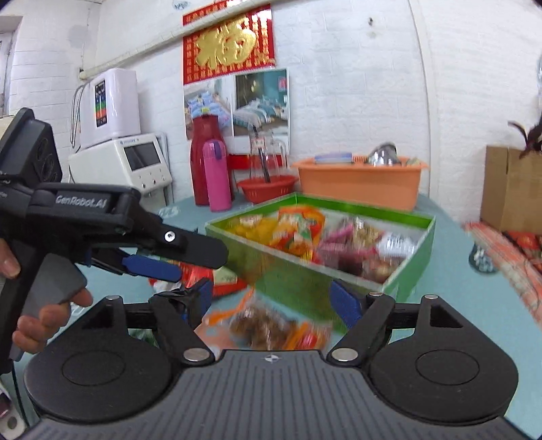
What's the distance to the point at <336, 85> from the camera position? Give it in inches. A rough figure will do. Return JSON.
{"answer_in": 27}

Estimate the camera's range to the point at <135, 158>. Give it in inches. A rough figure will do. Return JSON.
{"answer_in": 31}

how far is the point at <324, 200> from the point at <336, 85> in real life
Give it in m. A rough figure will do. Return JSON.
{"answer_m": 0.45}

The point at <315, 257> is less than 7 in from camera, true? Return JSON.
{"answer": false}

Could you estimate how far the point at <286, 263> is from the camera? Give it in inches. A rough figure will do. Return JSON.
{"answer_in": 10}

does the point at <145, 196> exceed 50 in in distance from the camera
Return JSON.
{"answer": false}

